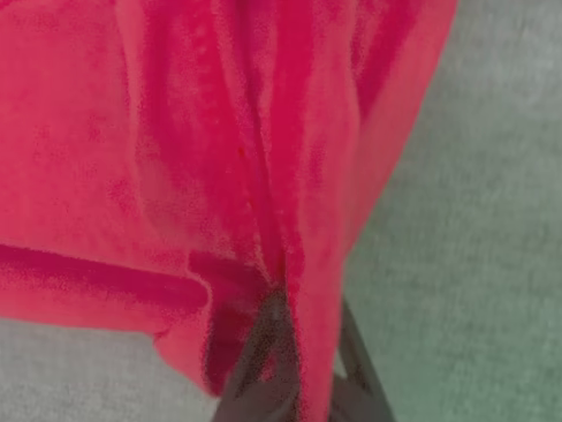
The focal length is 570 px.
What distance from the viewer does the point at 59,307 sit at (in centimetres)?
12.8

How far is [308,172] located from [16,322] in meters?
0.085

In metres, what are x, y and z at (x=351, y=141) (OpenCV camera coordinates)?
(0.012, -0.012, 0.097)

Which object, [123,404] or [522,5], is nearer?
[522,5]

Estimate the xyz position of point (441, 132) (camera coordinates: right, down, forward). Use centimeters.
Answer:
(3.0, -1.5, 10.6)

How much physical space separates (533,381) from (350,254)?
0.141 feet

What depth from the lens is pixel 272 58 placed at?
10.2cm

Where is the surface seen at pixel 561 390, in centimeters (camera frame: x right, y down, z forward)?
(5.4, 3.5, 10.8)

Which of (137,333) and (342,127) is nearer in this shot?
(342,127)

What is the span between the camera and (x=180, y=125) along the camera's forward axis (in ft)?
0.361

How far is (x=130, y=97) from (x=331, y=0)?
4.3 centimetres

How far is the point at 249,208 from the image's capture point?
108 mm

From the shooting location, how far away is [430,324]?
0.369 ft

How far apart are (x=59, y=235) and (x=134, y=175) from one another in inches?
1.02

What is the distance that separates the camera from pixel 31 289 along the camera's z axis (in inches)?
5.10

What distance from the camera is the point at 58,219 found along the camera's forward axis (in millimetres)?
124

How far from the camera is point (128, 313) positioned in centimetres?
12.3

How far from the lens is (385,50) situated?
0.099 m

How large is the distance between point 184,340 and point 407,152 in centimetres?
6.0

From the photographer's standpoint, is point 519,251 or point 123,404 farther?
point 123,404

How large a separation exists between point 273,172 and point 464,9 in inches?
1.78
